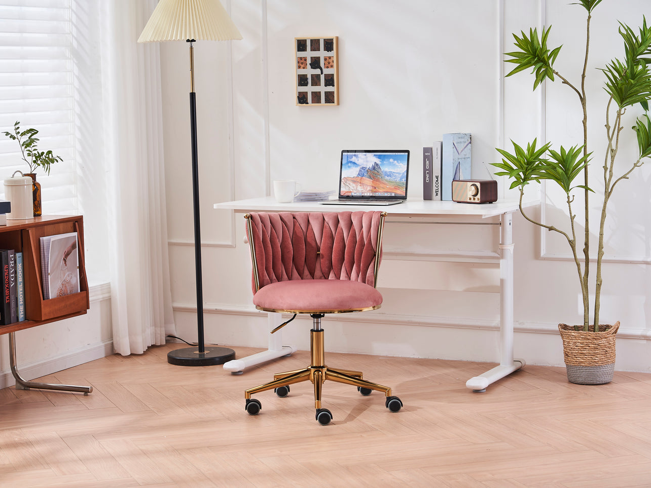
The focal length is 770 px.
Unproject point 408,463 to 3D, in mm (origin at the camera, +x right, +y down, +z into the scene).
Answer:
(272, 723, 2522)

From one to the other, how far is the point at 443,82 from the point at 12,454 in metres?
2.50

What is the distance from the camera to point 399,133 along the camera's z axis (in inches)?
151

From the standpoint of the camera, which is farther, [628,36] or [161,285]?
[161,285]

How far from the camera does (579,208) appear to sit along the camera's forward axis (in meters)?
3.59

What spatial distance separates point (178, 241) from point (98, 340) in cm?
70

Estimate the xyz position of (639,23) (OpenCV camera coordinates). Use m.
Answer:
(1.39, -0.98, 3.41)

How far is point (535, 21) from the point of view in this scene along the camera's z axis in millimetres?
3545

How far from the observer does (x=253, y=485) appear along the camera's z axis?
2370 mm

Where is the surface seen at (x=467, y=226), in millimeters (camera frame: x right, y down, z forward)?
(695, -87, 3754)

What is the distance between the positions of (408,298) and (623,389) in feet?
3.60

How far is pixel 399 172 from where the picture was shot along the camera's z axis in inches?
142

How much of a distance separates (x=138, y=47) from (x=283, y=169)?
0.97 metres

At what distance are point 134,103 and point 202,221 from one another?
0.74 meters

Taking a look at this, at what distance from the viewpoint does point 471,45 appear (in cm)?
367

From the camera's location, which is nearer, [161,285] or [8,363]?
[8,363]

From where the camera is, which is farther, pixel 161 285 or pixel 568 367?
pixel 161 285

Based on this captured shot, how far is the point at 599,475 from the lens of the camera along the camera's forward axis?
7.92ft

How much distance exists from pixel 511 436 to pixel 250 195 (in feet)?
6.47

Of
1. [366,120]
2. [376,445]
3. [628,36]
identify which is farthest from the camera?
[366,120]

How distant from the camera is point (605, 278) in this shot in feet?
11.7

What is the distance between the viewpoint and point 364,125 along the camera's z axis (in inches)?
153

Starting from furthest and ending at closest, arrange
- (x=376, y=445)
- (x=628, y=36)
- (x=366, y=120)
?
(x=366, y=120)
(x=628, y=36)
(x=376, y=445)
